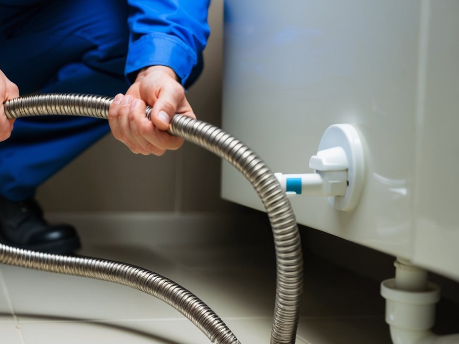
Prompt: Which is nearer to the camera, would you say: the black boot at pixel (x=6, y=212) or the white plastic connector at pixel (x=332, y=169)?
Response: white plastic connector

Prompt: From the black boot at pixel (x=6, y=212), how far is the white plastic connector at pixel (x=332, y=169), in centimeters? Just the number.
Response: 77.8

